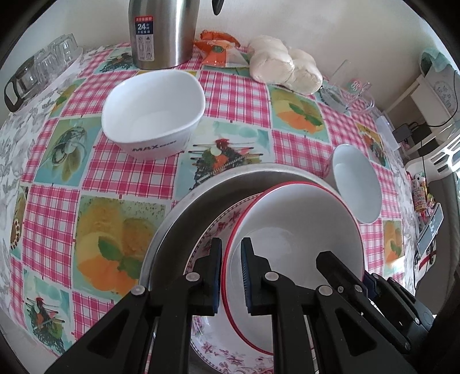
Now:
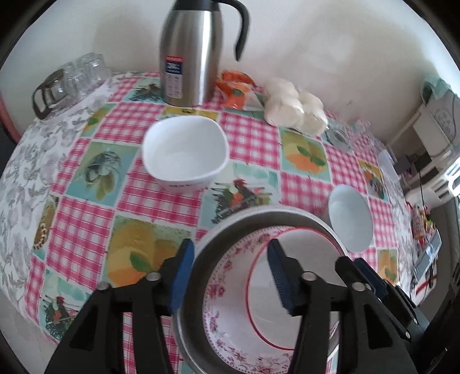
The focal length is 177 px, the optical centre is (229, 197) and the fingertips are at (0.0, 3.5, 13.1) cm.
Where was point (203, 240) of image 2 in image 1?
[174, 213]
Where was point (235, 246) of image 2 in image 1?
[217, 220]
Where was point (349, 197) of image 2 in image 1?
[353, 158]
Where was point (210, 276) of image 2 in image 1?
[184, 263]
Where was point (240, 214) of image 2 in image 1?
[221, 177]
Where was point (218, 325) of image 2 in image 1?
[203, 325]
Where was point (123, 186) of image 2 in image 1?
[89, 162]
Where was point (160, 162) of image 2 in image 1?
[123, 125]
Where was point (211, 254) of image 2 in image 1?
[187, 232]
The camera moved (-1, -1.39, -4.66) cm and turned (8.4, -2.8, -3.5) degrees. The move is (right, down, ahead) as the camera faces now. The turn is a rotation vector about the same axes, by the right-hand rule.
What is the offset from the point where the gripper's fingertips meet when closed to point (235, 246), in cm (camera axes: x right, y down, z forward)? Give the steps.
In image 1: (217, 220)
Lens distortion: small
Without the rotation = (217, 220) rotated by (-8.4, 2.8, 3.5) degrees = (223, 246)
Disparity in x = 223 − 235 = -12 px
Pixels from centre = 223 − 229 = -6 px
Depth = (focal length × move right − pixels from centre × move ahead) / disparity = (177 × (-1) − (-6) × (-4.66)) / (-12) = (-177 − 27.96) / (-12) = -204.96 / (-12) = 17.1 cm
Right of the camera = (x − centre x) × depth / focal length = (235 − 229) × 17.1 / 177 = 0.6 cm
Down from the camera = (y − centre y) × depth / focal length = (246 − 197) × 17.1 / 177 = 4.7 cm
From the fingertips = (right, down, depth) − fingertips = (0.6, 4.7, 17.1) − (0.0, 3.5, 13.1) = (0.6, 1.2, 4.0) cm
Would the fingertips close on that exact spot? no
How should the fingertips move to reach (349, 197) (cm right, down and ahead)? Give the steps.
In image 1: (353, 158)
Lens distortion: too large to triangulate
Depth ≈ 25.1 cm
Right of the camera ≈ 20.5 cm
Down from the camera ≈ -0.1 cm
From the fingertips = (right, down, depth) − fingertips = (20.5, -0.1, 25.1) − (0.0, 3.5, 13.1) = (20.5, -3.6, 12.0) cm
Would the fingertips close on that exact spot? no
